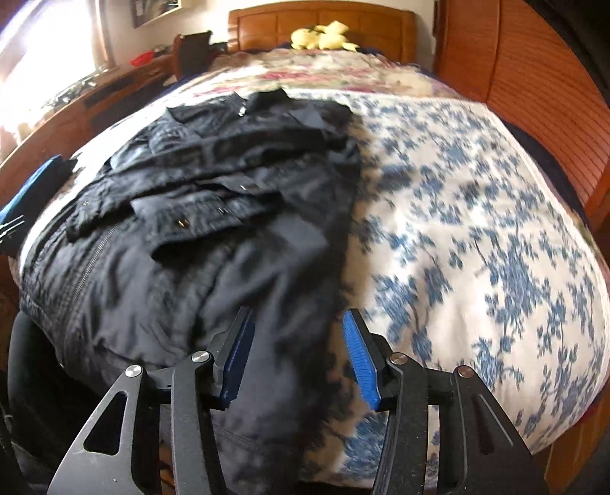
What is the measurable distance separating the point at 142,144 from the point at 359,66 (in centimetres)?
120.6

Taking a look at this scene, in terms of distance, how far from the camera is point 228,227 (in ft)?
0.635

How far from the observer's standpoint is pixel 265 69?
0.942 m

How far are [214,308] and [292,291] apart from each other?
0.180 ft

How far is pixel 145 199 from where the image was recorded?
0.710 feet

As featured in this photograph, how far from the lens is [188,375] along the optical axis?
2.49 inches

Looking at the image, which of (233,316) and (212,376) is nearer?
(212,376)

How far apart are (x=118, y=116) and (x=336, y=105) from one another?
4.953 ft

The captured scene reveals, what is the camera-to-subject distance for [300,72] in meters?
0.865

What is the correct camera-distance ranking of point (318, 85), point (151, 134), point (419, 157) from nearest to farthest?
1. point (419, 157)
2. point (151, 134)
3. point (318, 85)

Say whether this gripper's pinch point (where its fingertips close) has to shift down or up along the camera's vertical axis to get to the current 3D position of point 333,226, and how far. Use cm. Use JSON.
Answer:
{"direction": "up", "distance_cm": 5.8}

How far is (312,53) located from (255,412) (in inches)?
65.64

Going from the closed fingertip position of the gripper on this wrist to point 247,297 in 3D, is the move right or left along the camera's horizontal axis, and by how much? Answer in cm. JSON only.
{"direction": "left", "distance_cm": 3.6}

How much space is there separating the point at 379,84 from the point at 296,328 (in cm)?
88.0

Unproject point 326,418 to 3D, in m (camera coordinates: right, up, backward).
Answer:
(0.016, -0.099, -0.112)

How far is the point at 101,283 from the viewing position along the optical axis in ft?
0.548

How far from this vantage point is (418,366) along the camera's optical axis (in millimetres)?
68

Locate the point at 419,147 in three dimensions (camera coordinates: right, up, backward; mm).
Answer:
(207, 181, -336)

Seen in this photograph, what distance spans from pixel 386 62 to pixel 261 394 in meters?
1.684

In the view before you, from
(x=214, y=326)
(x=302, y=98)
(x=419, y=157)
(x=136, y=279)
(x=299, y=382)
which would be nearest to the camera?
(x=299, y=382)

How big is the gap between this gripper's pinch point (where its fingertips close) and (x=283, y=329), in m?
0.019

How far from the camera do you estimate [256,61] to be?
109.2 cm

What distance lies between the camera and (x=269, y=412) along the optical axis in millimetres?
109

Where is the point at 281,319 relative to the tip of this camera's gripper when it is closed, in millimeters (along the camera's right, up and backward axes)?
(-12, -6, -14)

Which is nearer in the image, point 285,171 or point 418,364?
point 418,364

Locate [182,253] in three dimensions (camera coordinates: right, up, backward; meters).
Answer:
(-0.096, -0.001, -0.176)

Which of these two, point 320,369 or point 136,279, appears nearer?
point 320,369
